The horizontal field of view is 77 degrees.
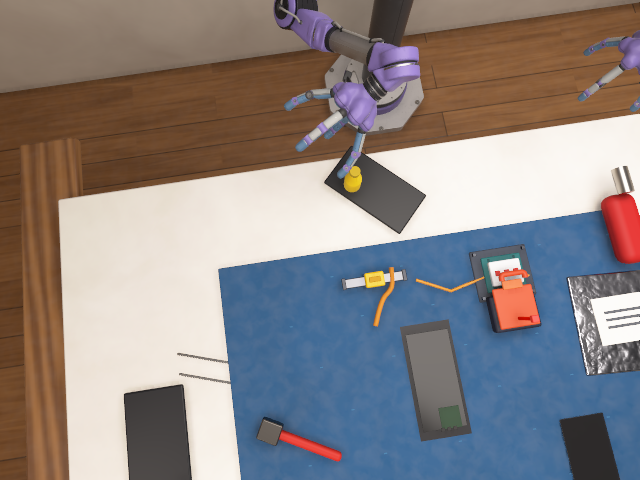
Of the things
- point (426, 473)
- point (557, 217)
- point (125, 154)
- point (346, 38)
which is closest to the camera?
point (346, 38)

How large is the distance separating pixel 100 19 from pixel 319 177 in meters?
1.351

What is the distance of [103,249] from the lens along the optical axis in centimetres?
129.6

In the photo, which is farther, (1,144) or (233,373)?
(1,144)

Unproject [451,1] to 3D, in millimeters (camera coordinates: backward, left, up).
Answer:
(-2048, -667, 1209)

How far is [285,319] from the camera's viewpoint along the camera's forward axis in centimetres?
124.6

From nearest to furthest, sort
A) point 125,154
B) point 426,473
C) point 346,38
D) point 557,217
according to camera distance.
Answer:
point 346,38 < point 426,473 < point 557,217 < point 125,154

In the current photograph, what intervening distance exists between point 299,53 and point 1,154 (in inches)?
66.50

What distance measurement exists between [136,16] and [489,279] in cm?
186.4

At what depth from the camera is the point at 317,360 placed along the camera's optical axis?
1224 mm

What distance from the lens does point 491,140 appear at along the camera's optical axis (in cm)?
135.4

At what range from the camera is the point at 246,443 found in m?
1.184

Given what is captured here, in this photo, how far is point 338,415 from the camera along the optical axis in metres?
1.196

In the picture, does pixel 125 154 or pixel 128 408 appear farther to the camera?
pixel 125 154

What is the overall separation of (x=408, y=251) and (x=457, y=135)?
3.772ft

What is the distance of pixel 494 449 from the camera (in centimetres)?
117.6

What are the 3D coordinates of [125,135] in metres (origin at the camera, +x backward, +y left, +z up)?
(-2.166, 1.043, 0.561)

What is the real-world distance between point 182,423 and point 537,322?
1089mm

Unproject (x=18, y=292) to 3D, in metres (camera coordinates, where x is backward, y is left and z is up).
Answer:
(-2.022, 1.509, -0.263)

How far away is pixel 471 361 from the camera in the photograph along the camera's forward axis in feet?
4.004

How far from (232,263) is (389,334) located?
53.8 centimetres

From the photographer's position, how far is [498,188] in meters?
1.324

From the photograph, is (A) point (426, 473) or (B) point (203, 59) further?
(B) point (203, 59)
